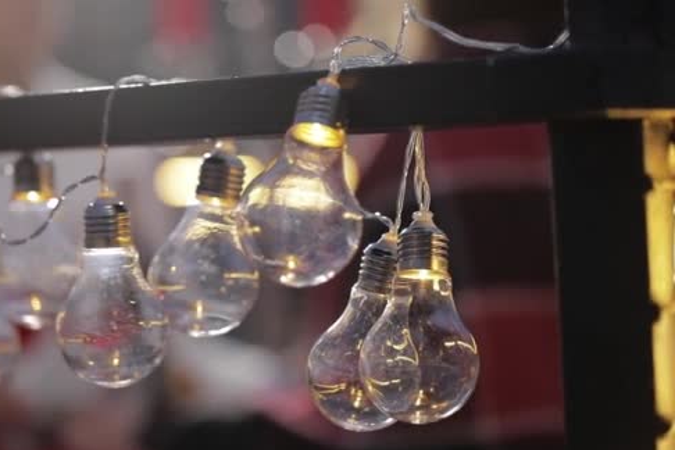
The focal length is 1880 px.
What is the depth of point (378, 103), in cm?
89.1
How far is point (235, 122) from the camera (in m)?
0.929
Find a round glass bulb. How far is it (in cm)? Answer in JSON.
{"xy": [302, 211], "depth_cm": 87.2}
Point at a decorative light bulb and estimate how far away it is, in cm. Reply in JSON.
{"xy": [421, 336], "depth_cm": 84.2}
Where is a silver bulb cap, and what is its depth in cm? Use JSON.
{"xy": [424, 246], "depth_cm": 86.0}
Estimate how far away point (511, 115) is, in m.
0.858
